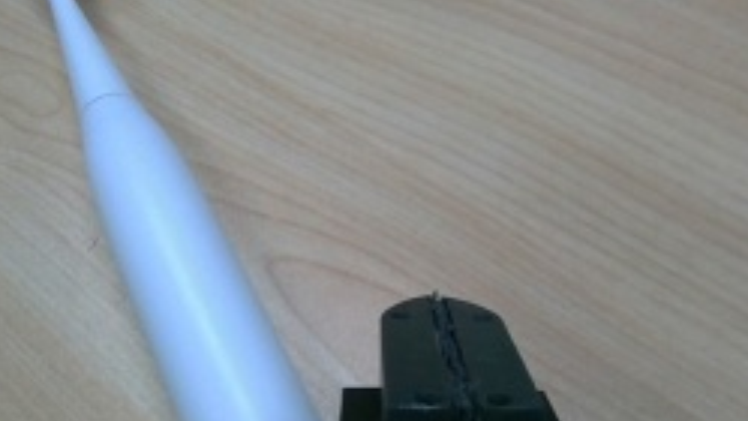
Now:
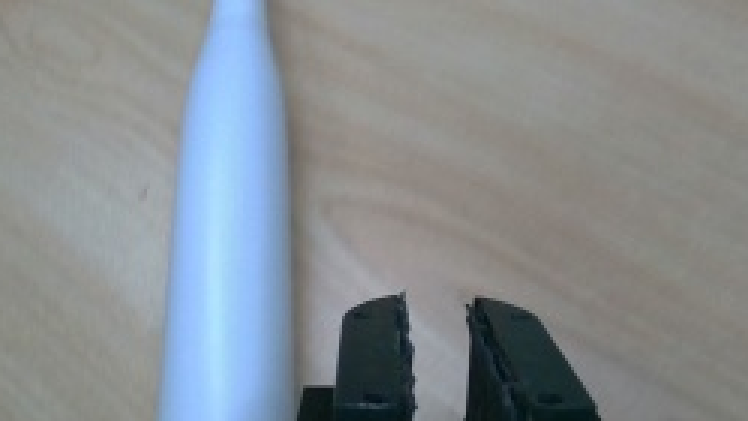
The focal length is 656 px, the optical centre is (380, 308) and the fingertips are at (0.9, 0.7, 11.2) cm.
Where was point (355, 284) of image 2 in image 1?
[294, 340]
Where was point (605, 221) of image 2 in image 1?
[536, 286]
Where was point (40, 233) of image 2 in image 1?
out of view
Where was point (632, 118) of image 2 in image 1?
[567, 188]
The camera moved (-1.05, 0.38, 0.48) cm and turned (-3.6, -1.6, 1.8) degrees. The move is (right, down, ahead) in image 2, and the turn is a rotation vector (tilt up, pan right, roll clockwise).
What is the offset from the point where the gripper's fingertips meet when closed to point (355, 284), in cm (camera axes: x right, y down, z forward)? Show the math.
Match in image 1: (294, 340)
Lens distortion: small
With the camera's turn undone = (294, 340) rotated by (3.6, 1.6, -1.8) degrees = (313, 301)
Disparity in x = 313 - 355 = -42 px
Pixels from centre = 313 - 380 = -67 px
Depth = (focal length × move right - pixels from centre × move ahead) / disparity = (656 × (-1.05) - (-67) × 0.48) / (-42) = (-688.8 - (-32.16)) / (-42) = -656.64 / (-42) = 15.6 cm
Right of the camera = (x - centre x) × depth / focal length = (355 - 380) × 15.6 / 656 = -0.6 cm
Down from the camera = (y - centre y) × depth / focal length = (284 - 308) × 15.6 / 656 = -0.6 cm
Offset = (right, down, depth) - fingertips = (-0.6, -0.6, 15.6) - (0.9, 0.7, 11.2) = (-1.5, -1.3, 4.4) cm
Between the fingers? no
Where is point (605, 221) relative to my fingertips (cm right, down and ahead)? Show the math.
Match in image 1: (536, 286)
Lens distortion: small
With the camera's turn undone = (536, 286) rotated by (3.6, 1.6, -1.8) degrees = (555, 239)
Disparity in x = 555 - 605 = -50 px
Pixels from centre = 555 - 380 = 175 px
Depth = (focal length × move right - pixels from centre × move ahead) / disparity = (656 × (-1.05) - 175 × 0.48) / (-50) = (-688.8 - 84) / (-50) = -772.8 / (-50) = 15.5 cm
Right of the camera = (x - centre x) × depth / focal length = (605 - 380) × 15.5 / 656 = 5.3 cm
Down from the camera = (y - centre y) × depth / focal length = (221 - 308) × 15.5 / 656 = -2.1 cm
Offset = (right, down, depth) - fingertips = (5.3, -2.1, 15.5) - (0.9, 0.7, 11.2) = (4.4, -2.8, 4.3) cm
Between the fingers? no
